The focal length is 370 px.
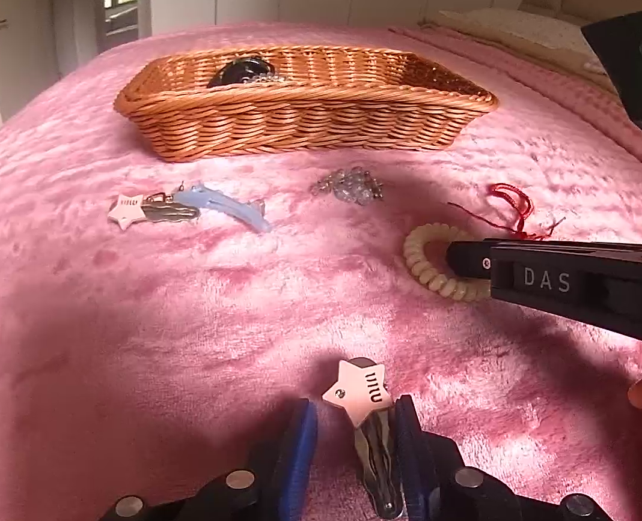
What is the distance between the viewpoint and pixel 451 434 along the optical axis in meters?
0.111

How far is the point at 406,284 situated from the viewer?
170 millimetres

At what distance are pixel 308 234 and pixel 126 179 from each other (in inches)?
5.93

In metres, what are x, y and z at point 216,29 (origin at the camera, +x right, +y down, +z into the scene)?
(-0.386, -0.838, 1.097)

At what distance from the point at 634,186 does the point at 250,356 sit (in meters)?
0.503

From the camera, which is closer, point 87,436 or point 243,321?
point 87,436

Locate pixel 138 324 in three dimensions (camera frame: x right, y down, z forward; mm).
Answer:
(-78, 24, 143)

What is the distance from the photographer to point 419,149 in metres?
0.296

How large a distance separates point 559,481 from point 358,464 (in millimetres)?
76

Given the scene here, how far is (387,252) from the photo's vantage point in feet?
0.616

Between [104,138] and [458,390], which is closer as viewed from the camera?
[458,390]

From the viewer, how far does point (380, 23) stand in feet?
6.324

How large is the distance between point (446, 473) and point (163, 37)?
1.440 metres

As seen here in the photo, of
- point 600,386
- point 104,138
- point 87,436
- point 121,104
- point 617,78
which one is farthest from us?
point 104,138

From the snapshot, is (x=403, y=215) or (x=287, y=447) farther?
(x=403, y=215)

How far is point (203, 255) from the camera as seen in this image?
0.178m

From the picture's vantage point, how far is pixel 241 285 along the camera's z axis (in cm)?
16.2

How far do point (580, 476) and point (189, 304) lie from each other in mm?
175

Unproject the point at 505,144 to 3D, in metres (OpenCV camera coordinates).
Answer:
(0.190, -0.130, 0.345)

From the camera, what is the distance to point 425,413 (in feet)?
0.389

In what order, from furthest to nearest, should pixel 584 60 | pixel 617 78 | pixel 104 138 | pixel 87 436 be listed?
1. pixel 584 60
2. pixel 104 138
3. pixel 87 436
4. pixel 617 78

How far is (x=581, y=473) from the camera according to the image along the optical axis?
0.096 m

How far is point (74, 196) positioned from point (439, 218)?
25.3 cm
